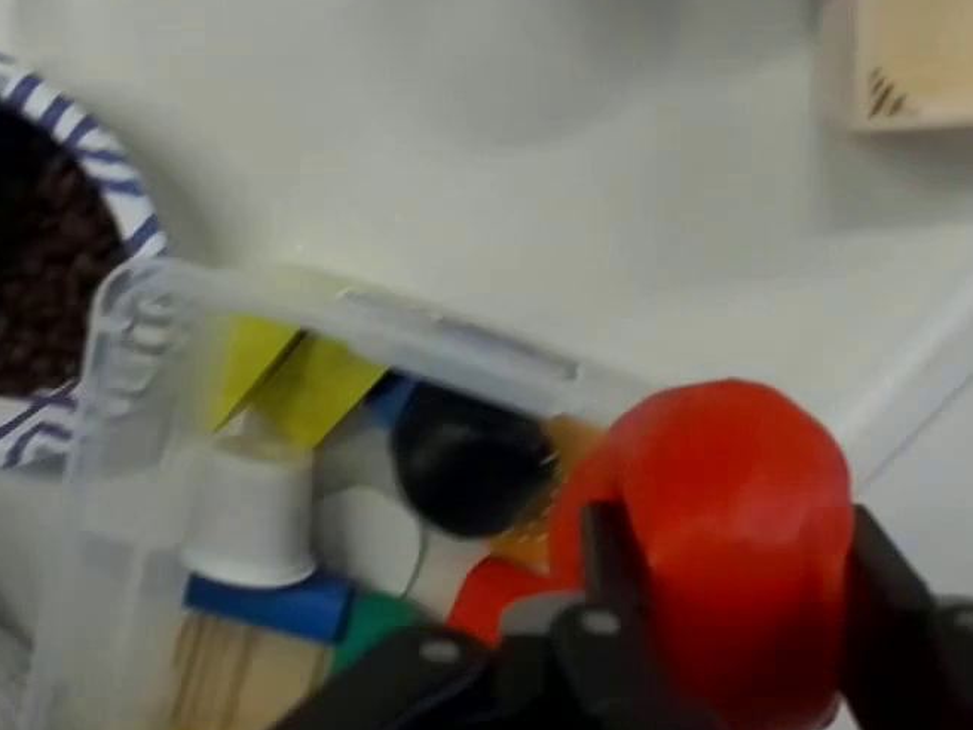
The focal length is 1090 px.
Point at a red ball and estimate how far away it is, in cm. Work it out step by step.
Position in the image: (722, 467)
Edge pixels: (611, 428), (841, 643)
Size in pixels = √((841 - 611)² + (643 - 428)²) = 315 px
True size ≈ 4.7 cm
Distance from the camera = focal length × true size / size in pixels = 1090 × 4.7 / 315 = 16.3 cm
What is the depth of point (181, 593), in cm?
43.3
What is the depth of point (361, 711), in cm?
10.8
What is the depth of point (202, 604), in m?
0.427
